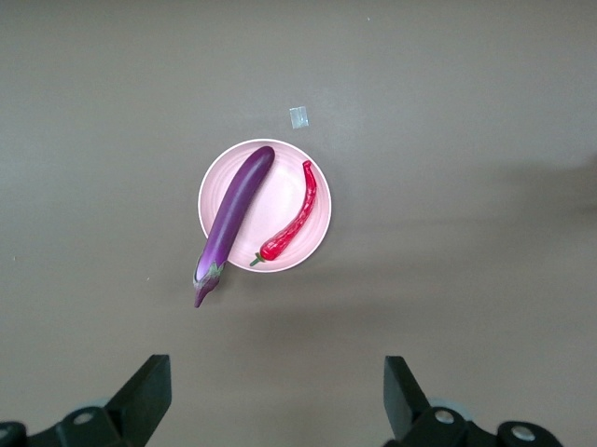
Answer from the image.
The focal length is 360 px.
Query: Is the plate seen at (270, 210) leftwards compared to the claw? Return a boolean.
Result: True
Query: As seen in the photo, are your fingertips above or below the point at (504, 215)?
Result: Below
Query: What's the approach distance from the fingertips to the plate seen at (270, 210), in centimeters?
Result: ~39.4 centimeters
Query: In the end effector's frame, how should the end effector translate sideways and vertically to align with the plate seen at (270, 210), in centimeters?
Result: Left 3.7 centimeters / up 5.3 centimeters
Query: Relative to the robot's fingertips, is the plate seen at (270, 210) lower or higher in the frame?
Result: Higher
